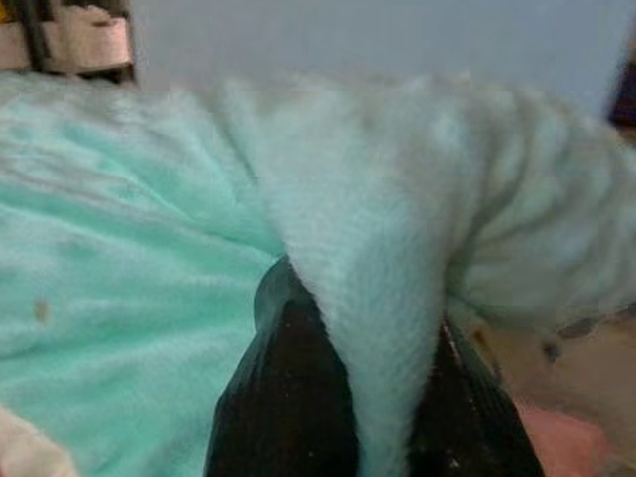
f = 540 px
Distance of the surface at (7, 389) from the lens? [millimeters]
~99 mm

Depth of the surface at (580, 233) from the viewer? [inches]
~5.3 in

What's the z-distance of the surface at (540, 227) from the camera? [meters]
~0.126 m

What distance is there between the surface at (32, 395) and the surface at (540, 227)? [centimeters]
~11.1 cm

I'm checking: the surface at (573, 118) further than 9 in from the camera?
nope

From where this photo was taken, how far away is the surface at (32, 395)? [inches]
~3.8 in

